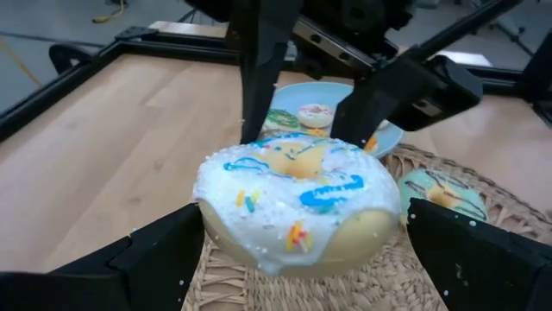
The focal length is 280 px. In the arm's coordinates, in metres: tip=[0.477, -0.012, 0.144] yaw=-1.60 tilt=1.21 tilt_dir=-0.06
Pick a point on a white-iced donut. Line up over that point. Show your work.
White-iced donut: pixel (297, 197)
Spot straight below the gripper: (304, 207)
Gap right in the image ≈ -0.006 m
Gap up in the image ≈ -0.013 m (measured in the arm's xy plane; from this camera angle, the point appears above the landing spot)
Image right, in the arm's axes = (cos(yaw), sin(yaw)) = (cos(-1.60), sin(-1.60)) = (-0.029, -1.000)
Image up, in the arm's axes = (-sin(yaw), cos(yaw)) = (1.000, -0.029)
Move = gap right * image right + gap up * image up = -0.006 * (-0.029, -1.000) + (-0.013) * (1.000, -0.029) = (-0.013, 0.006) m
Goal = tip + move = (0.477, -0.012) + (-0.013, 0.006) = (0.464, -0.006) m
Distance to move = sqrt((-0.013)^2 + 0.006^2) = 0.014 m
Lined up before the move (within 0.02 m)? 0.014 < 0.02, so yes
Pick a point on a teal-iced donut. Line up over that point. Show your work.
Teal-iced donut: pixel (424, 184)
Spot straight below the gripper: (304, 207)
Gap right in the image ≈ 0.136 m
Gap up in the image ≈ 0.115 m
Image right, in the arm's axes = (cos(yaw), sin(yaw)) = (cos(-1.60), sin(-1.60)) = (-0.029, -1.000)
Image up, in the arm's axes = (-sin(yaw), cos(yaw)) = (1.000, -0.029)
Move = gap right * image right + gap up * image up = 0.136 * (-0.029, -1.000) + 0.115 * (1.000, -0.029) = (0.111, -0.139) m
Goal = tip + move = (0.477, -0.012) + (0.111, -0.139) = (0.588, -0.151) m
Distance to move = sqrt(0.111^2 + (-0.139)^2) = 0.178 m
Lined up before the move (within 0.02 m)? 0.178 >= 0.02, so no
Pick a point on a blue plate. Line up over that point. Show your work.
Blue plate: pixel (296, 95)
Spot straight below the gripper: (304, 207)
Gap right in the image ≈ 0.022 m (measured in the arm's xy plane; from this camera angle, the point appears left of the landing spot)
Gap up in the image ≈ 0.290 m
Image right, in the arm's axes = (cos(yaw), sin(yaw)) = (cos(-1.60), sin(-1.60)) = (-0.029, -1.000)
Image up, in the arm's axes = (-sin(yaw), cos(yaw)) = (1.000, -0.029)
Move = gap right * image right + gap up * image up = 0.022 * (-0.029, -1.000) + 0.290 * (1.000, -0.029) = (0.289, -0.030) m
Goal = tip + move = (0.477, -0.012) + (0.289, -0.030) = (0.766, -0.042) m
Distance to move = sqrt(0.289^2 + (-0.030)^2) = 0.291 m
Lined up before the move (within 0.02 m)? 0.291 >= 0.02, so no
